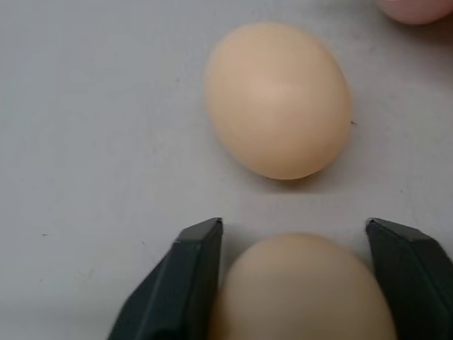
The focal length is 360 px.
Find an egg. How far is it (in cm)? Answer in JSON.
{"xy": [280, 102], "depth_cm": 8.2}
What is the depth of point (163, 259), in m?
0.076
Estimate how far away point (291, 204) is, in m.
0.105
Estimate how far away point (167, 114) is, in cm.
12.0
